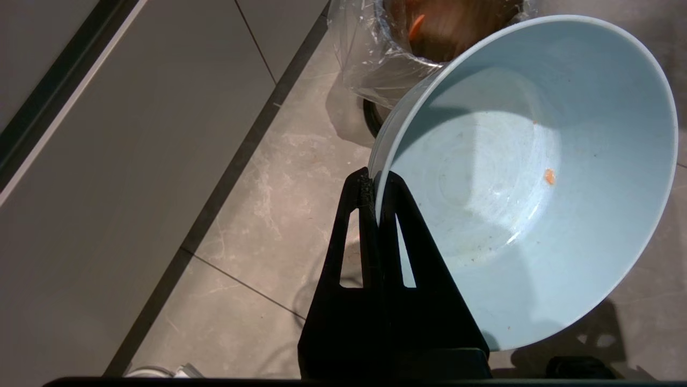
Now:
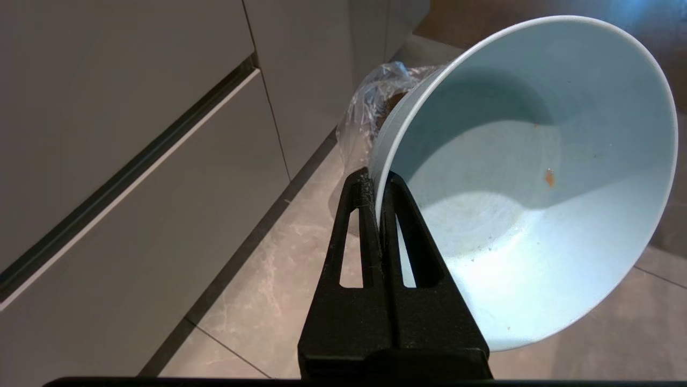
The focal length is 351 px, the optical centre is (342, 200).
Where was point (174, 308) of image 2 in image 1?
[159, 253]
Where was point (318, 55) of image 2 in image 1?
out of view
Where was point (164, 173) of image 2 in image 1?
[87, 116]
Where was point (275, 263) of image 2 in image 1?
[269, 181]
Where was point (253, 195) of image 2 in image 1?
[230, 111]
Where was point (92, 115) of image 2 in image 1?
out of view
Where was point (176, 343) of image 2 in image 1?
[175, 273]
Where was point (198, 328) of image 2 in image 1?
[196, 256]
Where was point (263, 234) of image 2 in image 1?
[253, 148]
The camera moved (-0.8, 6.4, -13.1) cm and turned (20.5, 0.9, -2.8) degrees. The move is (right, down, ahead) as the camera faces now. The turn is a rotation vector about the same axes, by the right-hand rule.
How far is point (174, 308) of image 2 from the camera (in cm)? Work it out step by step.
In image 1: (159, 253)
Lens distortion: small
With the camera's turn undone = (159, 253) rotated by (-20.5, -0.9, 2.8) degrees = (122, 385)
Shift in y = 385 - 308 = 77 px
Pixels from centre = 385 - 200 = 185 px
Depth = (focal length * move down - pixels from centre * move ahead) / shift = (351 * 6.4 - 185 * (-13.1)) / 77 = (2246.4 - (-2423.5)) / 77 = 4669.9 / 77 = 60.6 cm
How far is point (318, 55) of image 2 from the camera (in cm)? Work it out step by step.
In image 1: out of view, so can't triangulate
Depth: about 68.7 cm
